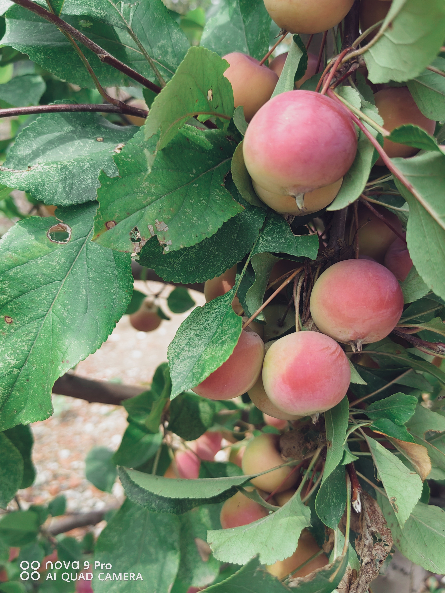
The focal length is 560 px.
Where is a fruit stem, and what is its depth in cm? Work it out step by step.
Pixel: (380, 389)
Edges: (349, 407), (412, 370)
Span in the image = √((412 − 349)² + (407 − 370)²) = 73 px
Physical span ≈ 3.2 cm
Distance from the camera = focal length × physical span / span in the image = 560 × 3.2 / 73 = 24.5 cm
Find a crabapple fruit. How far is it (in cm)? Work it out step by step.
Pixel: (298, 143)
Edges: (246, 166), (350, 120)
Span in the image = √((350 − 246)² + (166 − 120)²) = 114 px
Physical span ≈ 3.7 cm
Distance from the camera = focal length × physical span / span in the image = 560 × 3.7 / 114 = 18.2 cm
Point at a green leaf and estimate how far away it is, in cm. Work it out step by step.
Pixel: (167, 192)
Edges: (95, 231), (234, 148)
Span in the image = √((234 − 95)² + (231 − 148)²) = 162 px
Physical span ≈ 5.8 cm
Distance from the camera = focal length × physical span / span in the image = 560 × 5.8 / 162 = 20.0 cm
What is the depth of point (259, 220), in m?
0.219
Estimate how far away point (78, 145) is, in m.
0.246
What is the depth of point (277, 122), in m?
0.182
